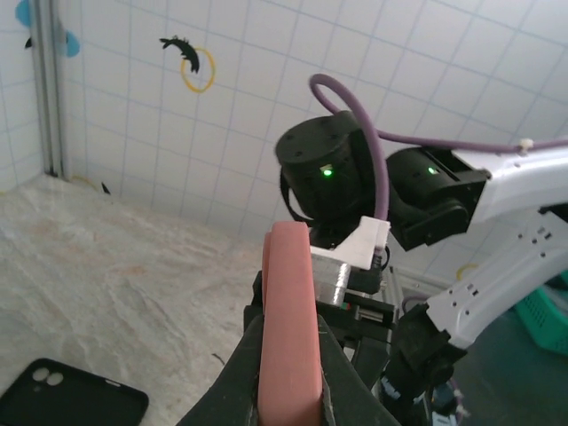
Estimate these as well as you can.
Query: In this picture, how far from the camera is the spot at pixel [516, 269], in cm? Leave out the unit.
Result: 41.0
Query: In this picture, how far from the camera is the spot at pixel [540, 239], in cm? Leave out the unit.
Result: 39.9
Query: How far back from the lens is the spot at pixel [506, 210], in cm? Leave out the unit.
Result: 31.8
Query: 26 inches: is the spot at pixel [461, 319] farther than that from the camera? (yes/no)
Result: no
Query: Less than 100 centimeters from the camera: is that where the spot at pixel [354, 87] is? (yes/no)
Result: yes
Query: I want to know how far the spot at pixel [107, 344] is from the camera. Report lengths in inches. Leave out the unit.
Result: 18.5
